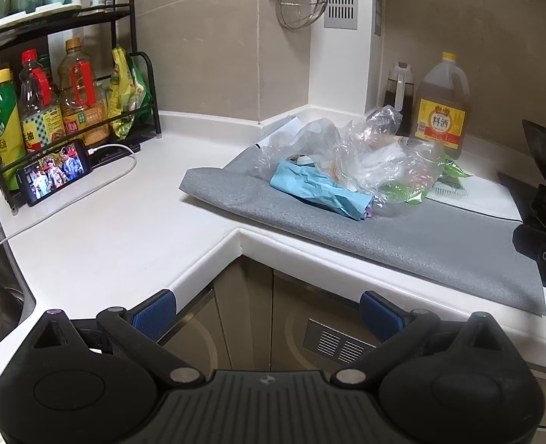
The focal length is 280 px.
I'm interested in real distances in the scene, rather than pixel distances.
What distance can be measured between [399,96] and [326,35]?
22.4cm

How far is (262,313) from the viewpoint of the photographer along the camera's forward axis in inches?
17.58

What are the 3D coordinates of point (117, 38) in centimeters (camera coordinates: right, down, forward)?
(-41.9, -49.9, 56.1)

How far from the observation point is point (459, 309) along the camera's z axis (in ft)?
0.75

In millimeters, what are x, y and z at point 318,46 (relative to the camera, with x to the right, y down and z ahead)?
(112, -425, 582)

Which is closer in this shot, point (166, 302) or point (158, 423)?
point (158, 423)

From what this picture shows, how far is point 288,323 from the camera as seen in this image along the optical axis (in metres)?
0.42

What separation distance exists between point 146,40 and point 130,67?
87 millimetres

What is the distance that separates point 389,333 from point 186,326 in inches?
10.76

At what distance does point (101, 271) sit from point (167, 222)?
0.366ft

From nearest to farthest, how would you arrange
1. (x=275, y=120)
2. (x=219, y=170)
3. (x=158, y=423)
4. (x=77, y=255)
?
(x=158, y=423) < (x=77, y=255) < (x=219, y=170) < (x=275, y=120)

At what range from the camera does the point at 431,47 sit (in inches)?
21.57

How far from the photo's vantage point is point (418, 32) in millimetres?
545

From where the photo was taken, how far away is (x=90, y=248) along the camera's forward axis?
0.994ft

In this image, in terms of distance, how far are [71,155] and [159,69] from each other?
295mm

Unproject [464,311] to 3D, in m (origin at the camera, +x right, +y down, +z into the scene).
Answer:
(0.191, 0.088, 0.224)

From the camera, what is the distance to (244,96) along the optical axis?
0.51 m

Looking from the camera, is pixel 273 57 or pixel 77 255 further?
pixel 273 57

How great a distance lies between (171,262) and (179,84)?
0.47 m

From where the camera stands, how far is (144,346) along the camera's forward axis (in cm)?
7.0

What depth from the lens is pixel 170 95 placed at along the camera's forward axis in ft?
1.96

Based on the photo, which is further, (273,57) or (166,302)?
(273,57)

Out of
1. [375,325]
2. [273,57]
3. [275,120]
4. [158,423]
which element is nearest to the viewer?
[158,423]
